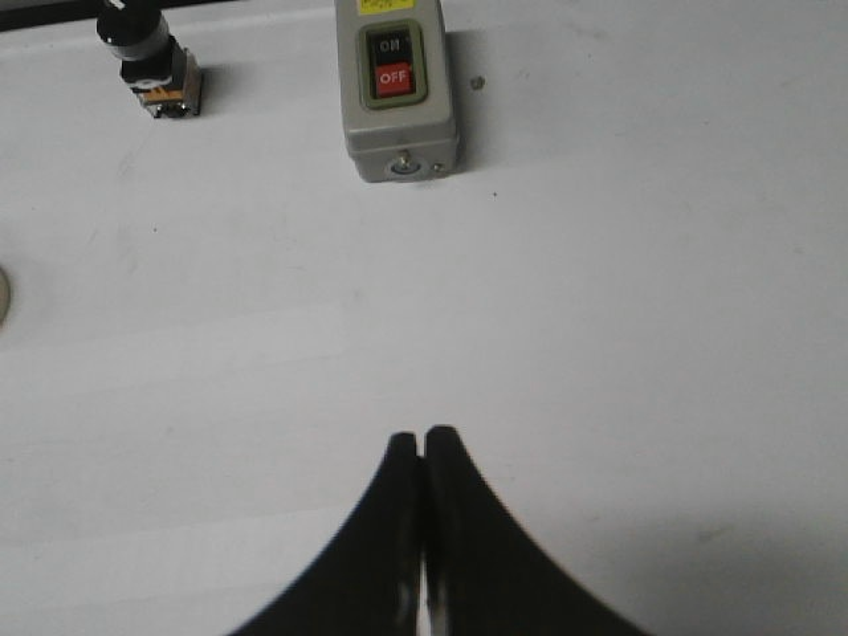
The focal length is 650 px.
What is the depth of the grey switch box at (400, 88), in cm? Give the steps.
Actual span ≈ 5.8 cm
Endpoints: (340, 92), (450, 85)
Apparent span = √((450 - 340)² + (92 - 85)²) = 110 px
Depth = focal length · actual span / apparent span = 650 · 5.8 / 110 = 34.3 cm
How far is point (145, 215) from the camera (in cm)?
38.3
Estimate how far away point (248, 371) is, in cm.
34.3
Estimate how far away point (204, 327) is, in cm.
35.4
